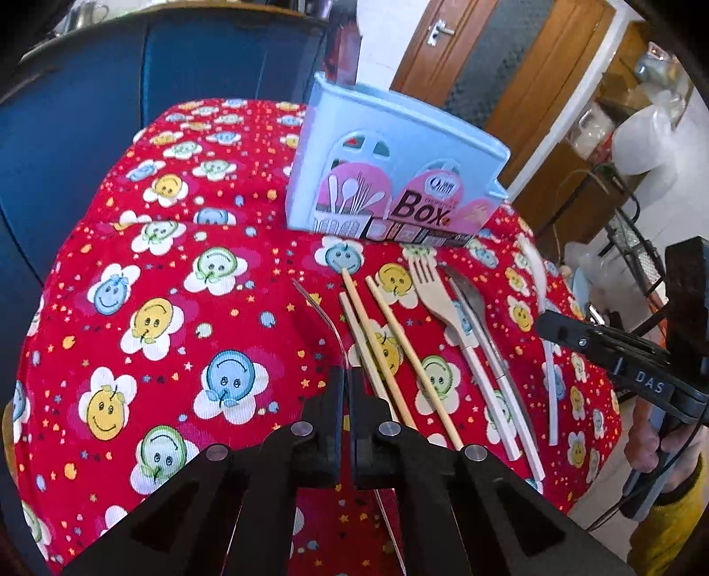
Determine the distance from the steel fork at (324, 315) to the cream fork at (443, 306).
(1) 9 cm
(2) 17 cm
-> 1
Judging by depth only, is the steel fork at (324, 315) nearer to the viewer than the cream fork at (443, 306)?
(1) No
(2) Yes
-> 2
What's the extra depth of the point at (245, 133) beyond the point at (173, 177)?
(1) 15 cm
(2) 31 cm
(3) 8 cm
(4) 4 cm
-> 3
